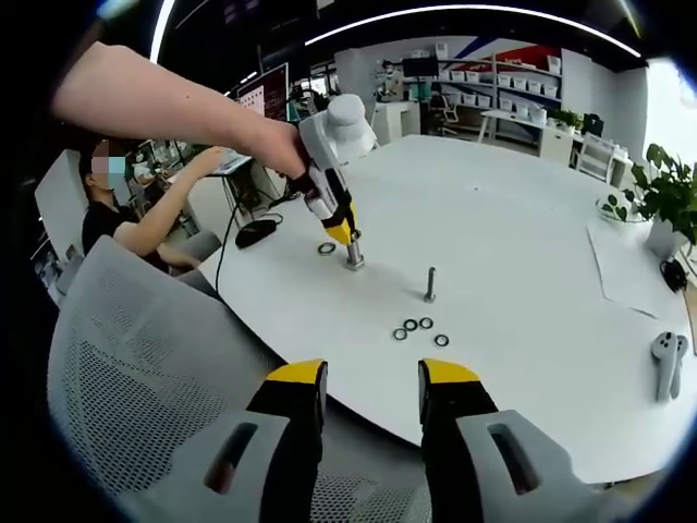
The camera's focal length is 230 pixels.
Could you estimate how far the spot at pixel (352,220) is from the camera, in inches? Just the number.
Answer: 13.4
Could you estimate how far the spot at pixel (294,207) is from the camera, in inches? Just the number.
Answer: 24.1
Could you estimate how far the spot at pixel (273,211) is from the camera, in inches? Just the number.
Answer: 24.5
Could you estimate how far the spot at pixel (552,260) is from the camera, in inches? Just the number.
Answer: 12.4
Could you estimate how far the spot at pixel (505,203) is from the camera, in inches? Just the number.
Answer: 18.6
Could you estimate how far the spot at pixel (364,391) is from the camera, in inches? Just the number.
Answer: 9.3
